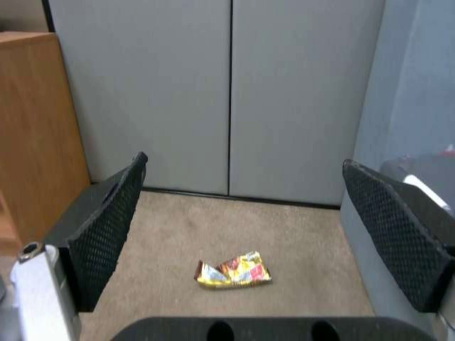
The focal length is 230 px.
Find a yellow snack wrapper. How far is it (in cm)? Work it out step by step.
Pixel: (233, 271)
Opposite edges: (195, 278), (265, 266)
Span in the image = sqrt((265 - 195)**2 + (278 - 266)**2) = 71 px
Actual span ~ 18.8 cm
Distance from the camera = focal length * actual span / span in the image = 230 * 18.8 / 71 = 60.9 cm
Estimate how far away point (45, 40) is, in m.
0.676
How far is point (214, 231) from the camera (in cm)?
75.3
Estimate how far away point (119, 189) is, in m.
0.093
